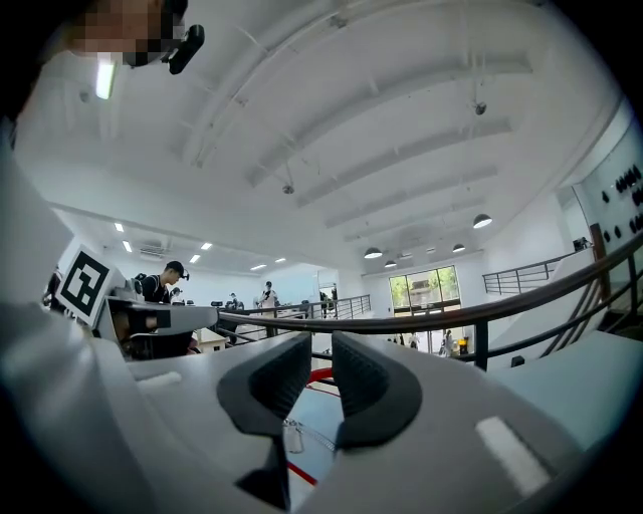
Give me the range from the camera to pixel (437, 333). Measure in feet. Approximately 20.2 feet
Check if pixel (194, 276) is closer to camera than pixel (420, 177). No
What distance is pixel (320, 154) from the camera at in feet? Approximately 9.1 feet
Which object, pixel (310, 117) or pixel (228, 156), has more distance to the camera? Pixel (228, 156)
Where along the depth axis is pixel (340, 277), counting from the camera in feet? Approximately 20.8 feet
